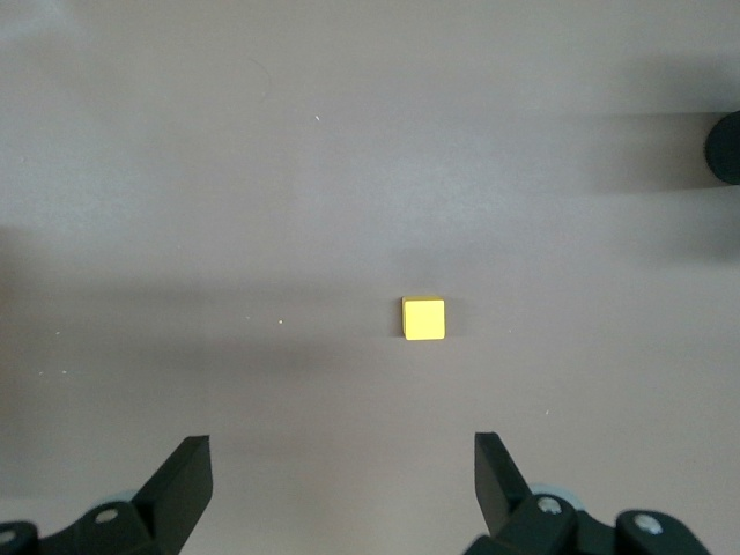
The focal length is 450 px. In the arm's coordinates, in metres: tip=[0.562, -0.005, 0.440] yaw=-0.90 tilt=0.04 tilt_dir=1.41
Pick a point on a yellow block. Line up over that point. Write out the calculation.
Yellow block: pixel (422, 311)
Going straight down, the gripper lands at: (369, 293)
Gap right in the picture ≈ 0.067 m
Gap up in the picture ≈ -0.017 m
Picture right, in the arm's axes = (cos(yaw), sin(yaw)) = (cos(-0.90), sin(-0.90)) = (0.622, -0.783)
Picture up, in the arm's axes = (-sin(yaw), cos(yaw)) = (0.783, 0.622)
Move = gap right × picture right + gap up × picture up = 0.067 × (0.622, -0.783) + (-0.017) × (0.783, 0.622) = (0.028, -0.063) m
New position = tip + move = (0.562, -0.005) + (0.028, -0.063) = (0.590, -0.068) m
Distance to move = √(0.028² + (-0.063)²) = 0.069 m
Lined up before the move (within 0.02 m)? 0.069 ≥ 0.02, so no
